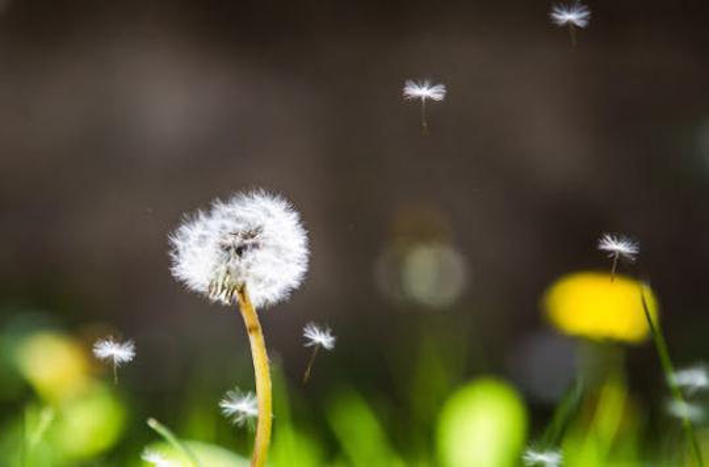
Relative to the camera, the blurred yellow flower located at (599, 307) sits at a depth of 54.4 centimetres.
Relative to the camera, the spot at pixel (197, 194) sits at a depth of 59.0 centimetres.
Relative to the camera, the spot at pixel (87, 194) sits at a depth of 59.6 centimetres.
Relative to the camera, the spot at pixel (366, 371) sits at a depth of 57.6 centimetres.
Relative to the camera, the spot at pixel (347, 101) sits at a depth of 59.6 centimetres.
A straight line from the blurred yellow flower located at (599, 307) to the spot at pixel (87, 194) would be 21.7 centimetres long.
